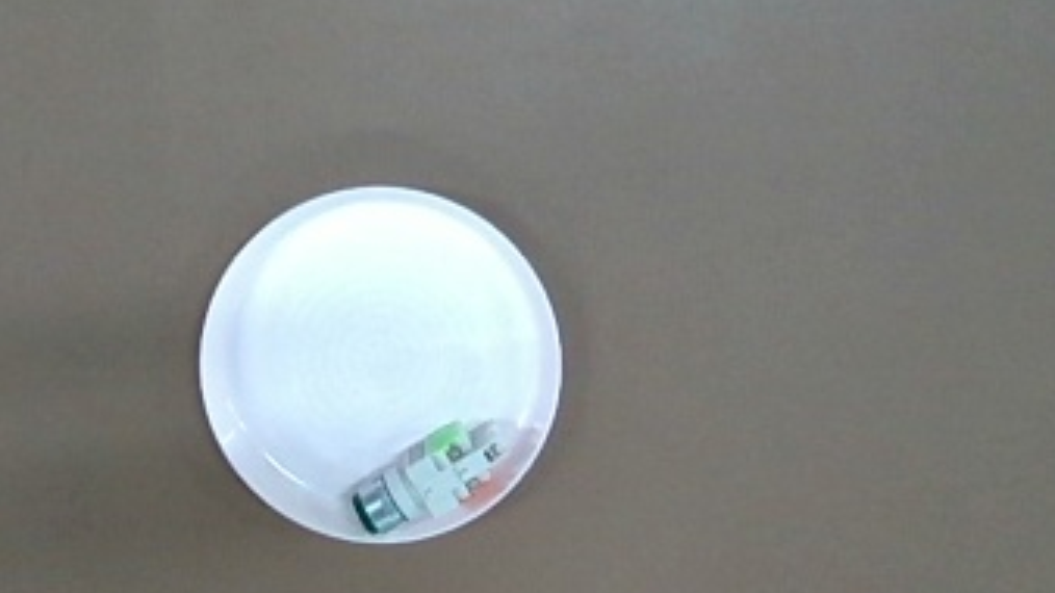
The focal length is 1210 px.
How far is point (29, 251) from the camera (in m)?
0.635
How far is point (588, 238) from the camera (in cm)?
62.8
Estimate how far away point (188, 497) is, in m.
0.642
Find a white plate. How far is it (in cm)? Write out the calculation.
Pixel: (379, 316)
Opposite edges: (201, 365), (560, 365)
Span in the image = 560 - 201 = 359 px
True span ~ 18.5 cm
Depth = focal length * true span / span in the image = 1210 * 18.5 / 359 = 62.4 cm
